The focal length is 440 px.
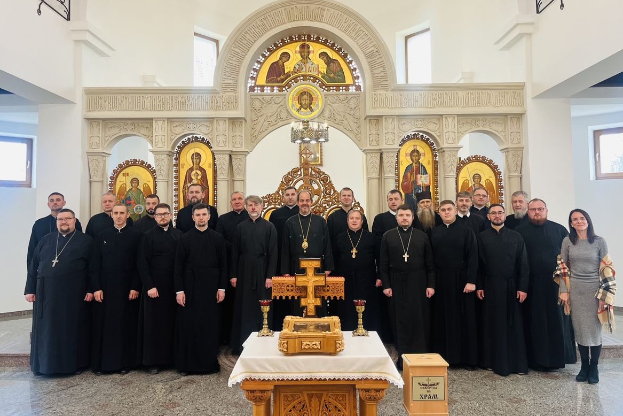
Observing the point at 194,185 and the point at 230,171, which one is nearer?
the point at 194,185

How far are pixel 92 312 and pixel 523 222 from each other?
5041mm

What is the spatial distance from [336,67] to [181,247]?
13.3 feet

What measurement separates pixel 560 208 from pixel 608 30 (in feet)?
8.75

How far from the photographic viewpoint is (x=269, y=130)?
23.4ft

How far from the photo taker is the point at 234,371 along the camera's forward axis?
2620mm

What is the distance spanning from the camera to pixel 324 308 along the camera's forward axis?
466cm

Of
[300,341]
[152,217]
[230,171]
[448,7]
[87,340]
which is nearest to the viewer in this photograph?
[300,341]

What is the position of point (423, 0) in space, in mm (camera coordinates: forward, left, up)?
(11072, -2804, 5172)

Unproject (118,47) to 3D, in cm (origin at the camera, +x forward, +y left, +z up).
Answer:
(859, 376, 312)

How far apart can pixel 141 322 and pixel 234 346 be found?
109cm

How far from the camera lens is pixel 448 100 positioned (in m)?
6.93

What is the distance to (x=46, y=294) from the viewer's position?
4.78m

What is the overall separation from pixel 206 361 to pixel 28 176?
651 cm

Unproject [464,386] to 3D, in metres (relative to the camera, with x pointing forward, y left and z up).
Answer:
(4.31, -1.49, -1.74)

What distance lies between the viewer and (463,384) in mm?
4373

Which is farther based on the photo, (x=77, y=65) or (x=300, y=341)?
(x=77, y=65)

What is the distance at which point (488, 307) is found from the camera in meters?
4.78

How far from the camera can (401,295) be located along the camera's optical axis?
483 centimetres

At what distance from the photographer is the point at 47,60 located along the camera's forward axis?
6.18 m

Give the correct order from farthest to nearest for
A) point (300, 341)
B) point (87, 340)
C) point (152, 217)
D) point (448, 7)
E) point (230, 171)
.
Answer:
point (448, 7), point (230, 171), point (152, 217), point (87, 340), point (300, 341)

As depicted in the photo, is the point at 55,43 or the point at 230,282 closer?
the point at 230,282

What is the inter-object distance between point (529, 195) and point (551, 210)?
1.21ft
